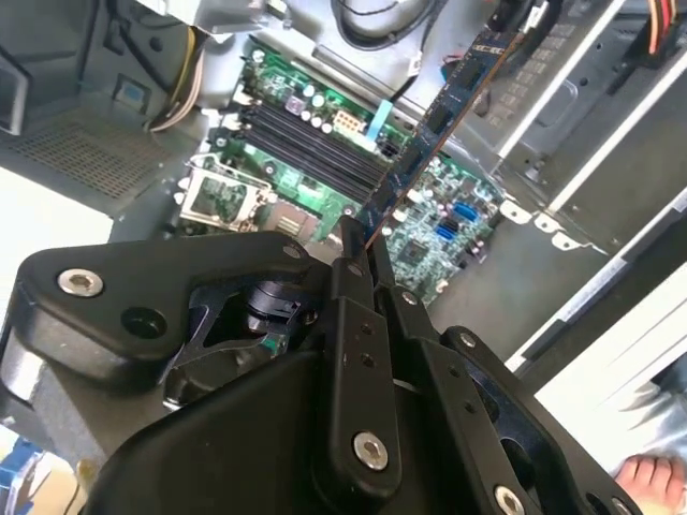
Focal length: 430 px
Operator: What's the z-distance of the spot at (341, 385) from the camera? No need to be exact. Write numbers in words.
Robot: Seventy-two millimetres.
Operator: Does the camera see the spot at (569, 304) at a greater distance than the spot at (127, 25)?
Robot: No.
Operator: How much distance separates the camera from the spot at (91, 108)? No need to be exact. Write numbers in words.
Robot: Three hundred six millimetres.
